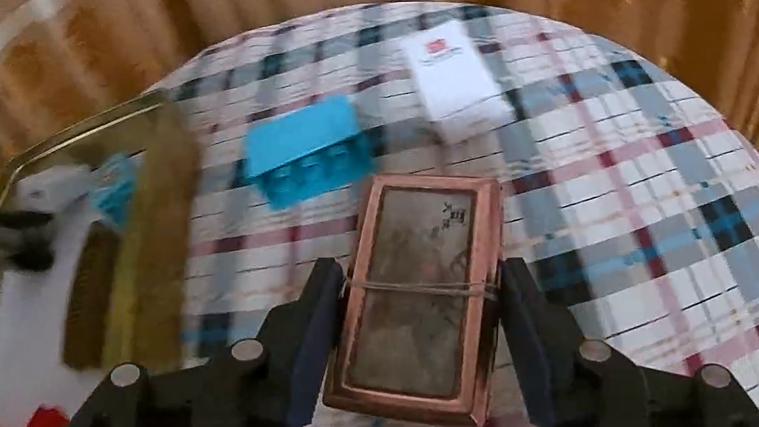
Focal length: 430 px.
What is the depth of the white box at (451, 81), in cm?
23.6
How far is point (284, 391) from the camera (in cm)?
6.9
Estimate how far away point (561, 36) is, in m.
0.266
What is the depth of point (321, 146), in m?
0.209
